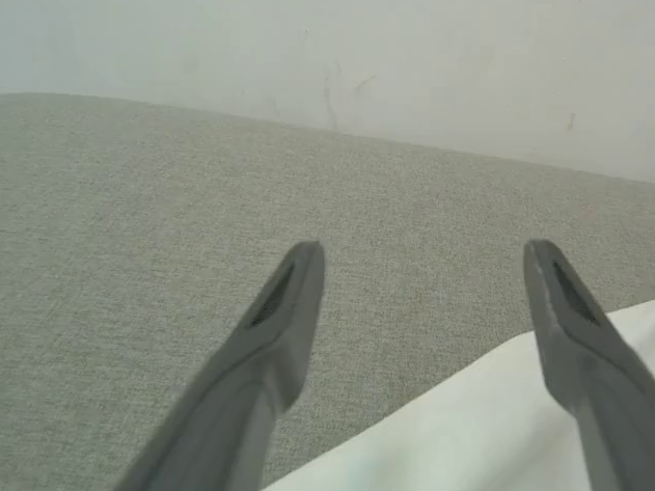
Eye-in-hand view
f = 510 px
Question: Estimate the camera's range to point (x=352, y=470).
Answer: Approx. 17.2 centimeters

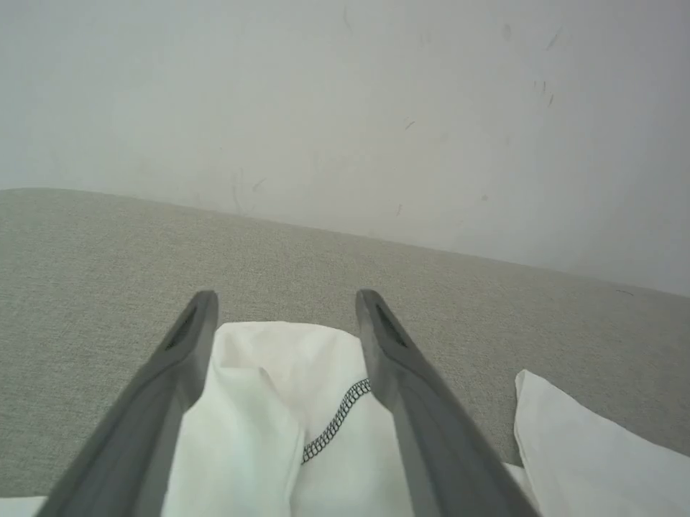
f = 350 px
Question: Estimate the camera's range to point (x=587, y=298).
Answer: Approx. 40.8 centimeters

